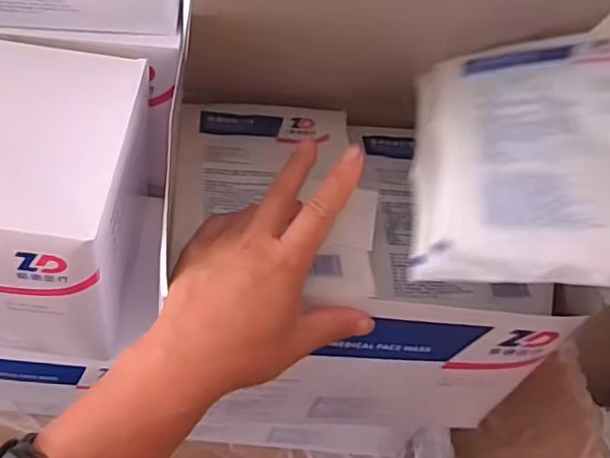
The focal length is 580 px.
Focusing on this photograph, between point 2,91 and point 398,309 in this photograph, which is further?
point 2,91

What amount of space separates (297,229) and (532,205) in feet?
0.371

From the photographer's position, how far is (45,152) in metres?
0.383

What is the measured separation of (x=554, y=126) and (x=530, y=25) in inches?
3.48

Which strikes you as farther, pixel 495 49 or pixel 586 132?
pixel 495 49

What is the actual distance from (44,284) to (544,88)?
1.080 feet

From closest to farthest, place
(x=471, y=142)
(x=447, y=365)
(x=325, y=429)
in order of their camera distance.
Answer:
(x=471, y=142) < (x=447, y=365) < (x=325, y=429)

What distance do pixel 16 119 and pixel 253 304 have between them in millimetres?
244

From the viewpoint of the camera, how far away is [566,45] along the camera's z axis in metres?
0.379

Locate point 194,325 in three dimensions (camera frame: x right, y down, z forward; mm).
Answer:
(-57, 49, 284)

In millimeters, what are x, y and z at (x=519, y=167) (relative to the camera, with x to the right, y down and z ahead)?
(104, -31, 315)

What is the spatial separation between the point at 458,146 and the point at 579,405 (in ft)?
1.790

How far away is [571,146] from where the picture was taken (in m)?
0.321

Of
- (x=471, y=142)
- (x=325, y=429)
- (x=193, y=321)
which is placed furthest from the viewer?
(x=325, y=429)

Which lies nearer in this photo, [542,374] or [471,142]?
[471,142]

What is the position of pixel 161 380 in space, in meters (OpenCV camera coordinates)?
(-0.070, 0.073, 0.270)

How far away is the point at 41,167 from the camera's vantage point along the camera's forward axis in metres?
0.376

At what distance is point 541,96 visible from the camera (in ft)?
1.126

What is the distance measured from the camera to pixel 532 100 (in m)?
0.342

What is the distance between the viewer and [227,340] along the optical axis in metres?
0.283

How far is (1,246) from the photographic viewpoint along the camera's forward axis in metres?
0.345

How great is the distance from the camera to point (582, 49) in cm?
37.2

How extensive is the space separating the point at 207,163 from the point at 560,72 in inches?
8.52
